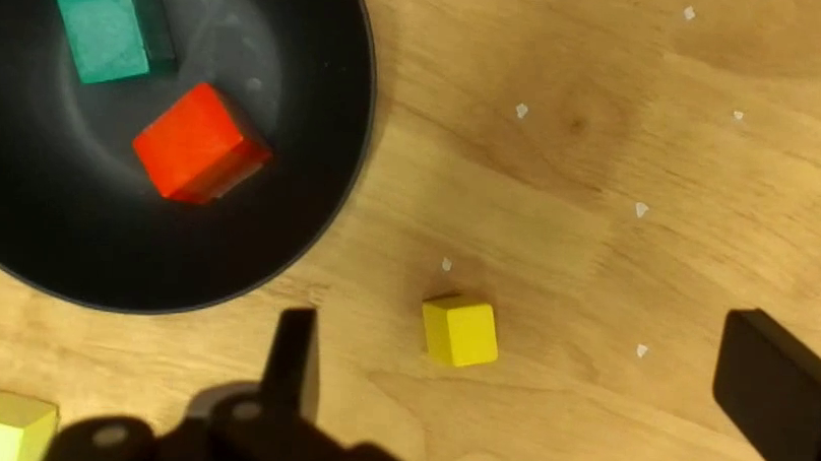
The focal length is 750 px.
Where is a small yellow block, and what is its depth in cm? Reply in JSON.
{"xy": [462, 330], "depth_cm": 33.4}
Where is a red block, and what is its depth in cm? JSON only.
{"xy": [195, 147], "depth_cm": 28.7}
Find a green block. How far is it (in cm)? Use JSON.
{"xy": [106, 26], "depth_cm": 27.2}
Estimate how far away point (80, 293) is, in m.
0.275
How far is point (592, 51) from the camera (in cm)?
32.3
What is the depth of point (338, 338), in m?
0.355
